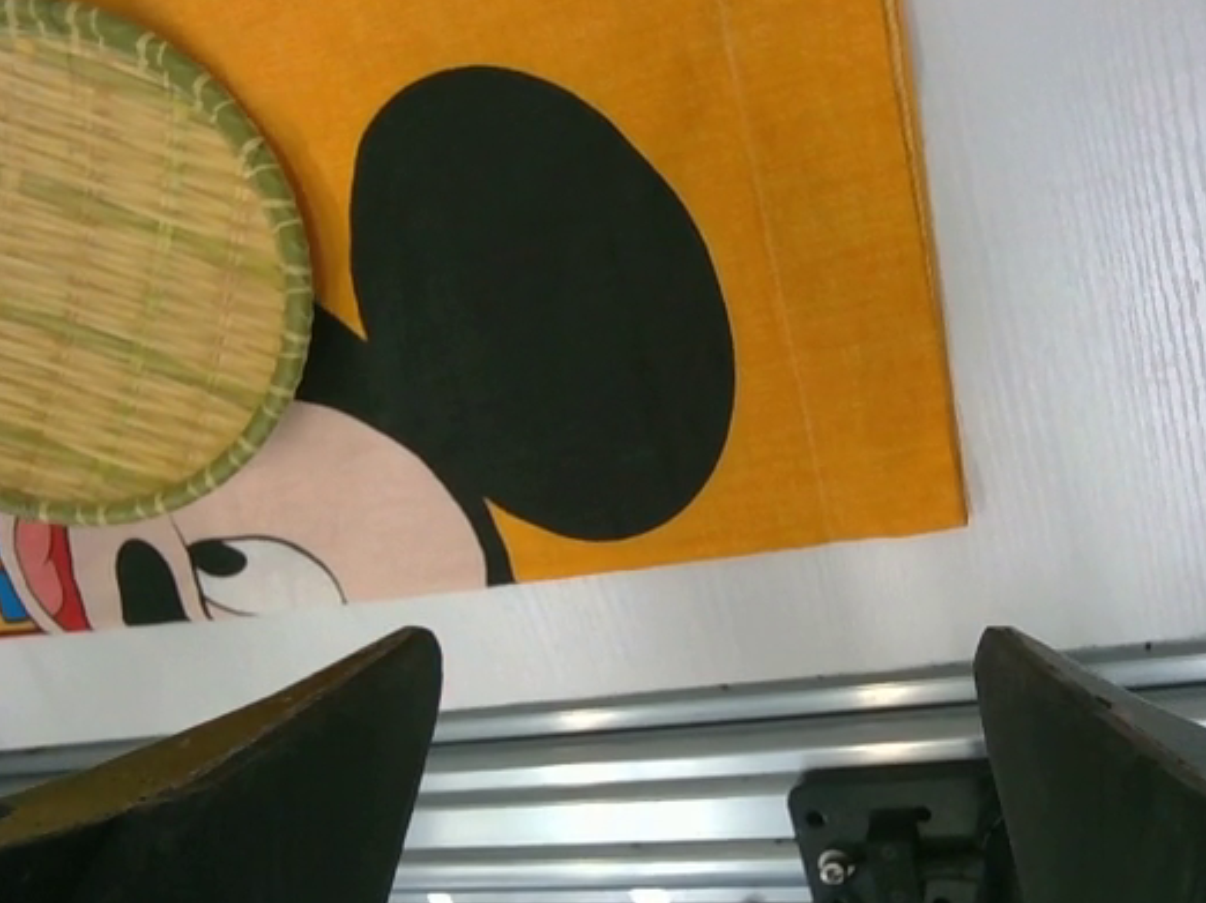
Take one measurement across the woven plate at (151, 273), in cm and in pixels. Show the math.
Real size: about 16.6 cm
Edge pixels: (150, 33), (150, 513)
Apparent size = 513 - 33 = 480 px
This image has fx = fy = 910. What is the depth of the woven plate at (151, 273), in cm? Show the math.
Depth = focal length * real size / apparent size = 910 * 16.6 / 480 = 31.5 cm
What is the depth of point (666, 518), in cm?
32.2
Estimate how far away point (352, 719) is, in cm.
11.3
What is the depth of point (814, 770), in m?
0.344
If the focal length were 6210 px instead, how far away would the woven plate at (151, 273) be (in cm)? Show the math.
Depth = focal length * real size / apparent size = 6210 * 16.6 / 480 = 214.8 cm
